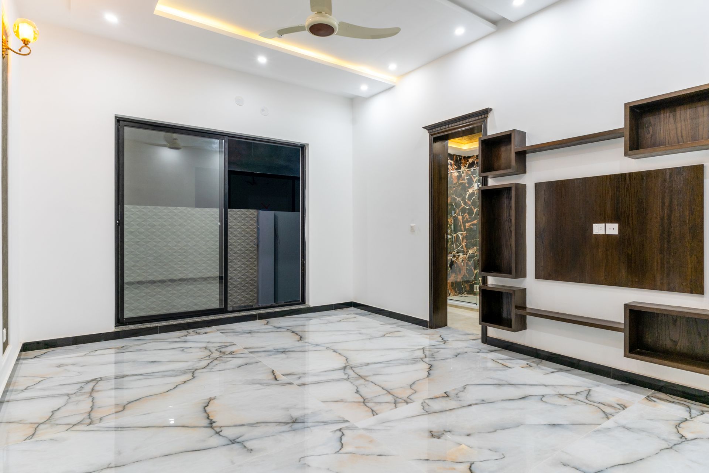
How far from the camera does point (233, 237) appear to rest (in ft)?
15.7

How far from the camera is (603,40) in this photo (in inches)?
118

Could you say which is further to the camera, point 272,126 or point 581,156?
point 272,126

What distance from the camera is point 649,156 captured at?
8.72 ft

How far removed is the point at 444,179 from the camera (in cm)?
459

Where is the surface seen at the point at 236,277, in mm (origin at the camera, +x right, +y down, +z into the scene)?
(-1443, 498, 4820)

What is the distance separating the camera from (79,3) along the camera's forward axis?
3221 mm

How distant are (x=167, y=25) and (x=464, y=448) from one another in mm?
4043

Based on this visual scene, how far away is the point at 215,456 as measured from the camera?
74.5 inches

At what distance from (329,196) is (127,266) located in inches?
103

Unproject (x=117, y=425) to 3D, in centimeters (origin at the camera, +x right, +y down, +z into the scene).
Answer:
(-132, 105, 220)

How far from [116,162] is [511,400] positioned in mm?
4163

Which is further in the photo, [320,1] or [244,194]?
[244,194]

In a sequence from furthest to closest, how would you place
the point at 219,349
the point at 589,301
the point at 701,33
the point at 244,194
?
the point at 244,194
the point at 219,349
the point at 589,301
the point at 701,33

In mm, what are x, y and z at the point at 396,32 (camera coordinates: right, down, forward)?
(315, -1530, 2969)

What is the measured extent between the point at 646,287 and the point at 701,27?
5.62 feet

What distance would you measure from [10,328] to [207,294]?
1.79 meters

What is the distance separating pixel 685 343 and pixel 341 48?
3929 mm

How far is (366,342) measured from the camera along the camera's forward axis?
12.8 ft

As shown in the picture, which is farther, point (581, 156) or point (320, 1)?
point (581, 156)

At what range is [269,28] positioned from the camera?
3840 mm

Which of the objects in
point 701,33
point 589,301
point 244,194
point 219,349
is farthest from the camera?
point 244,194

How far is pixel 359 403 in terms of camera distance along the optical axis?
8.17 feet
